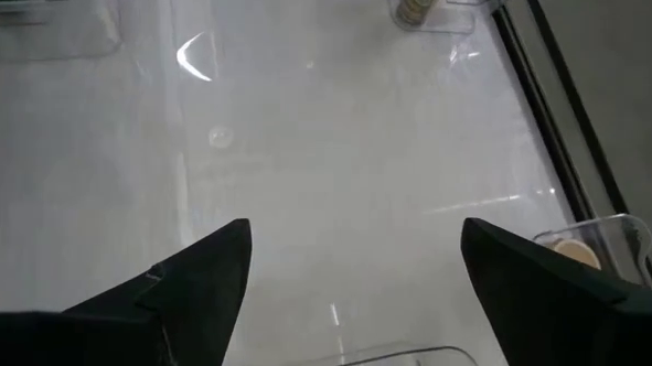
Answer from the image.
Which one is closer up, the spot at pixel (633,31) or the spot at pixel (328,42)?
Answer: the spot at pixel (328,42)
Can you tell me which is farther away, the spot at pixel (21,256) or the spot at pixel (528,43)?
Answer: the spot at pixel (528,43)
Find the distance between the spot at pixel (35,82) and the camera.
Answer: approximately 432 millimeters
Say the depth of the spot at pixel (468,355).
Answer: approximately 430 millimeters
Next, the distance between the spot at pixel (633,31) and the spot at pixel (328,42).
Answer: approximately 1566 millimeters
